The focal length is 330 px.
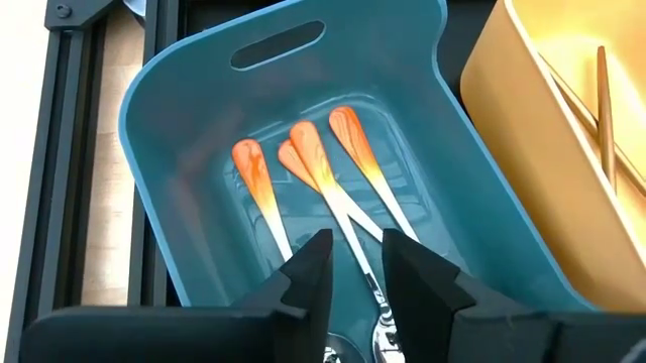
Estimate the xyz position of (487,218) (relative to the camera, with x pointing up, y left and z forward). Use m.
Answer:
(-0.017, -0.083, 0.168)

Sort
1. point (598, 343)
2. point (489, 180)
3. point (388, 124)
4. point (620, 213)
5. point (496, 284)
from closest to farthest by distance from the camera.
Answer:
point (598, 343)
point (620, 213)
point (489, 180)
point (496, 284)
point (388, 124)

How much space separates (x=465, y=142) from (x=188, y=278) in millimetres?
139

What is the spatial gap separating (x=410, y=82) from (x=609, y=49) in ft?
0.511

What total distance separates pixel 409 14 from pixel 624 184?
0.591 feet

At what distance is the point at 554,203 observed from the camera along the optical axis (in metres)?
0.151

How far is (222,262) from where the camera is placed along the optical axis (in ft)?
0.508

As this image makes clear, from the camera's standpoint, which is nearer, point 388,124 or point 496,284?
point 496,284

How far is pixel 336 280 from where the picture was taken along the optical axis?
0.184m

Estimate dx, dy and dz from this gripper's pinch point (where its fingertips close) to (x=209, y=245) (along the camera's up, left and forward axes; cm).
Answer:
(-0.9, 6.4, 4.1)

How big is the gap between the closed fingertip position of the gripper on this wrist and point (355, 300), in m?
0.086

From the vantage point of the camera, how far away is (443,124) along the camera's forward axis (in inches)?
6.78

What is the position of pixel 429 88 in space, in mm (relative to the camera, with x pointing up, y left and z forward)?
(50, -54, 170)

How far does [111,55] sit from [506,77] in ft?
0.775

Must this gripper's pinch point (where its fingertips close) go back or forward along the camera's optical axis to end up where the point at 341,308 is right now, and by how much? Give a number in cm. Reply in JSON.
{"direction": "forward", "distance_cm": 7.1}

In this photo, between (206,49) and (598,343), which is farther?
(206,49)

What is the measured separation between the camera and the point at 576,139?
0.127m

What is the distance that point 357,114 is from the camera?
0.207m

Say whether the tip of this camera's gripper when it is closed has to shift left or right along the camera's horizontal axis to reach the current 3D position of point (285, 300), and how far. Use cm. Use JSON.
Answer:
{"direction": "left", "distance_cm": 1.8}

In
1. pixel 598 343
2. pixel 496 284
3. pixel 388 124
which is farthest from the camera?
pixel 388 124

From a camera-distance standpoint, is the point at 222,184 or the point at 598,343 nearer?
the point at 598,343

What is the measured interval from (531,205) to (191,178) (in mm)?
173

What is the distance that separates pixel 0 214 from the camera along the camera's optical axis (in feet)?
0.607

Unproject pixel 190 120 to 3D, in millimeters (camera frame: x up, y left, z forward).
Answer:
(31, 65, 155)

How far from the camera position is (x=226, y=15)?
225 millimetres

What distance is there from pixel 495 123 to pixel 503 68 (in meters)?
0.032

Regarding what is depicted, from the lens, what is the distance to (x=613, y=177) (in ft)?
0.650
